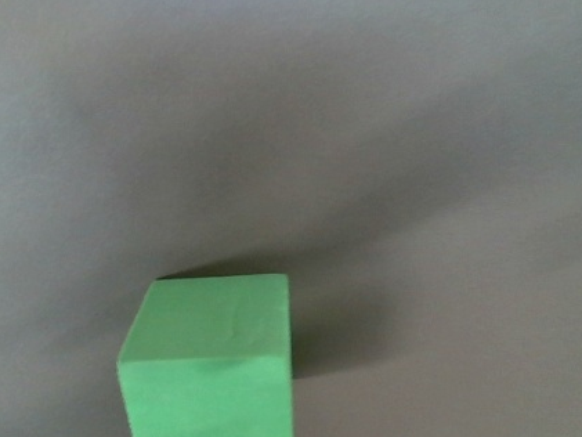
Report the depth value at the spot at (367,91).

About 198 millimeters

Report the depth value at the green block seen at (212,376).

About 177 millimeters

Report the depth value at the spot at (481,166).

About 208 millimeters

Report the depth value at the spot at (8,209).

About 218 millimeters

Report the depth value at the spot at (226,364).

About 175 millimeters

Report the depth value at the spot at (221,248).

About 223 millimeters

